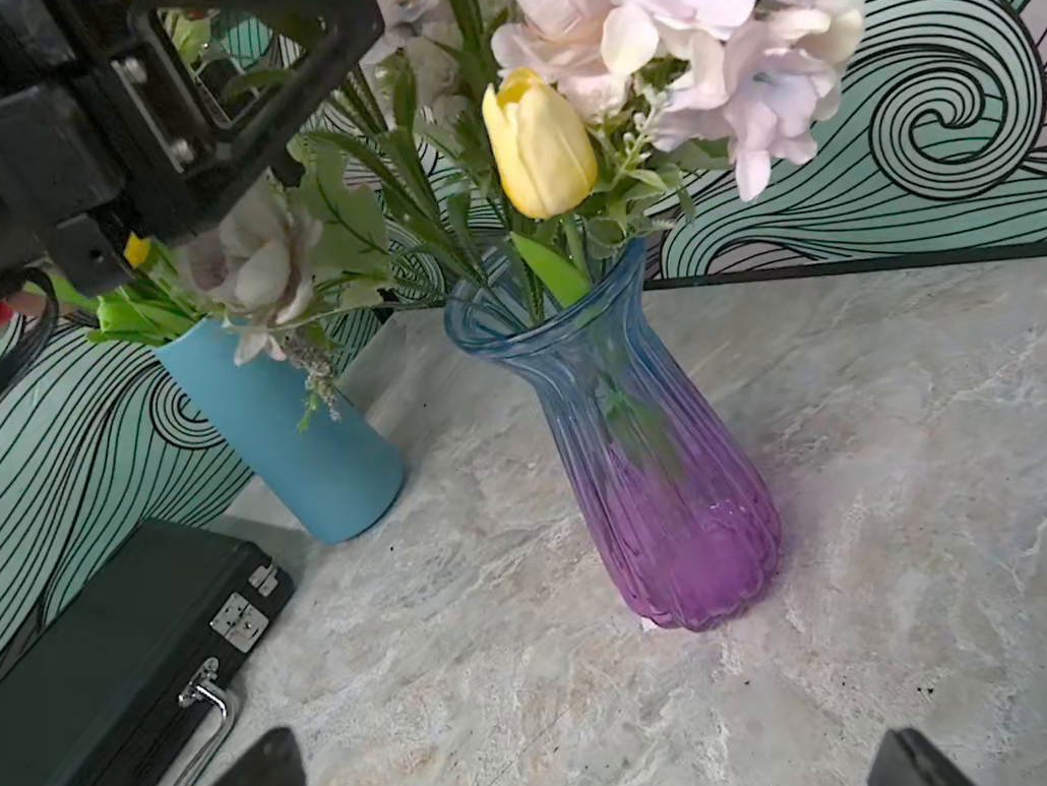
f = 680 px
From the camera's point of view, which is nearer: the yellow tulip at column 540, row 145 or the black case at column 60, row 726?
the yellow tulip
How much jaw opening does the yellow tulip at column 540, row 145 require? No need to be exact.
about 3cm
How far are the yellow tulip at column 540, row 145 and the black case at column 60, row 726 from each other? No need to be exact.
about 55cm
